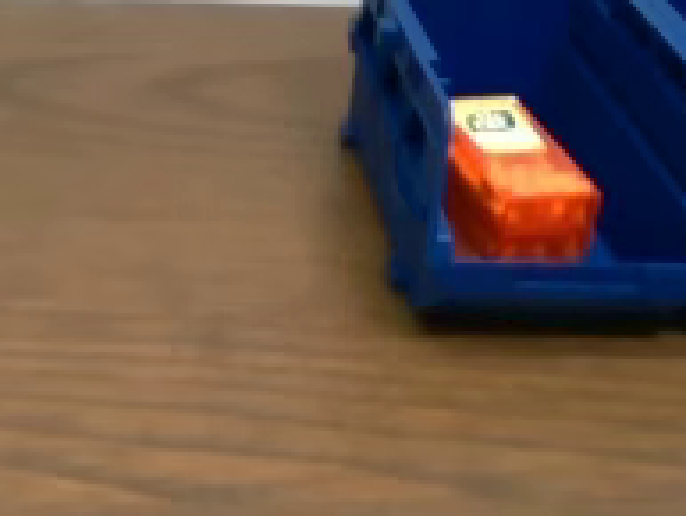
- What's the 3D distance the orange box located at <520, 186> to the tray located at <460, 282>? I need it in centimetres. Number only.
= 4.3
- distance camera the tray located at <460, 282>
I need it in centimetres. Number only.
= 37.2
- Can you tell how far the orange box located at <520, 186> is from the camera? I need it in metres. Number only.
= 0.392
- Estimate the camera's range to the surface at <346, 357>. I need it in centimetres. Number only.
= 38.0
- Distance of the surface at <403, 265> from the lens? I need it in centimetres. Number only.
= 39.5
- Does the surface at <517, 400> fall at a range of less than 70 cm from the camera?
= yes
